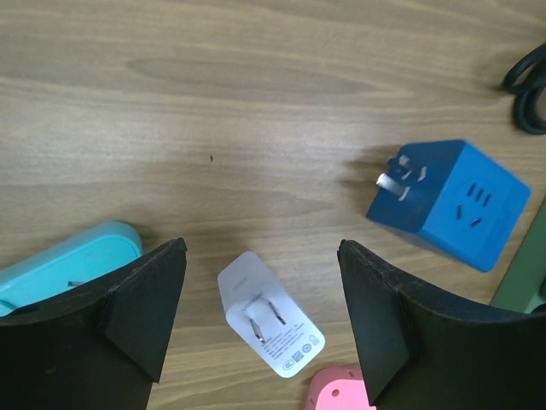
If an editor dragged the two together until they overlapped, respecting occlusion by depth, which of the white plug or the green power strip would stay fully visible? the white plug
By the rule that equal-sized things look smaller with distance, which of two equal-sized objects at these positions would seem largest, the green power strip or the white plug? the white plug
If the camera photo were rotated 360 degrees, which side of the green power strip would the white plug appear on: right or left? left
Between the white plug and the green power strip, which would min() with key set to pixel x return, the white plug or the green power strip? the white plug
